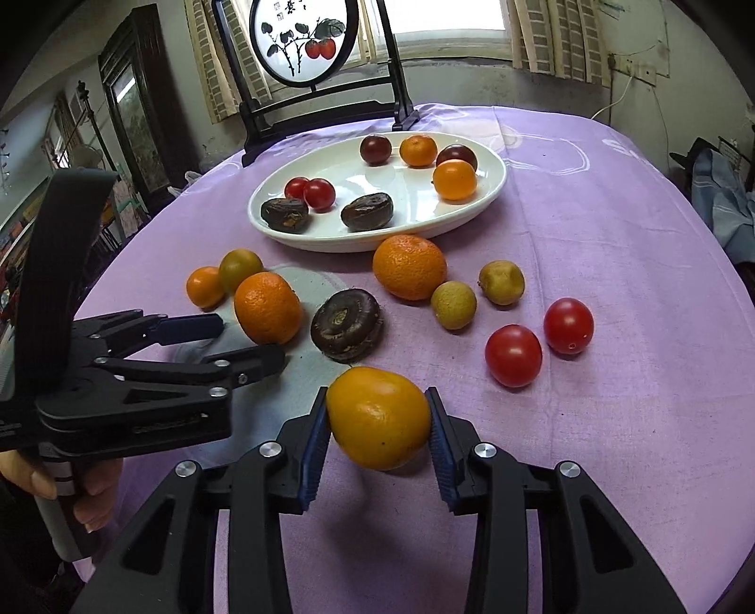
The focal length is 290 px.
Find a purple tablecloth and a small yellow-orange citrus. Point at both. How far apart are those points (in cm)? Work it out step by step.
Purple tablecloth: pixel (613, 425), depth ≈ 10.1 cm
Small yellow-orange citrus: pixel (377, 417), depth ≈ 9.3 cm
Gap in the image plane ≈ 11.7 cm
Depth gap = 10.1 - 9.3 = 0.8 cm
Straight-line distance = √(gap in the image plane² + depth gap²) = √(11.7² + 0.8²) = 11.7 cm
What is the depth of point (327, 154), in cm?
33.0
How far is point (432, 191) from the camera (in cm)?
25.6
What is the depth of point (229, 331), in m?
0.20
